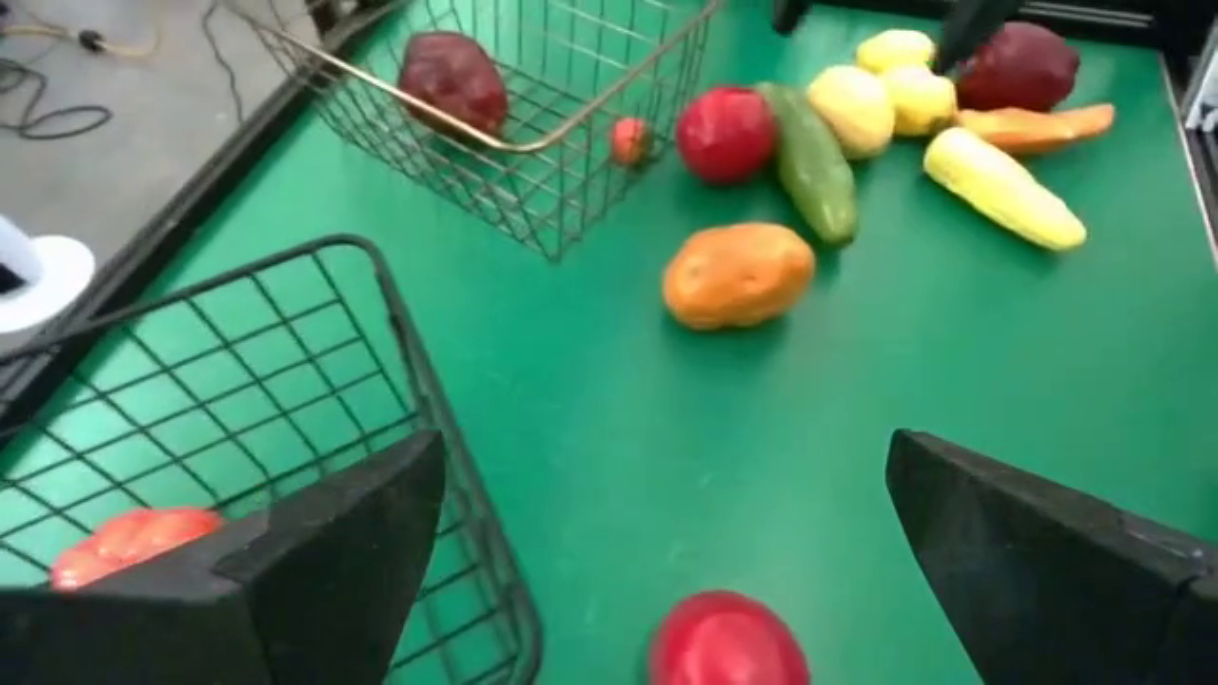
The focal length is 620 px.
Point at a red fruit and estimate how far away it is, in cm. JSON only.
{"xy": [724, 638], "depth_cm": 25.7}
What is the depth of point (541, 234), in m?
0.454
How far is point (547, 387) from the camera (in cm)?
38.5
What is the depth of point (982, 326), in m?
0.404
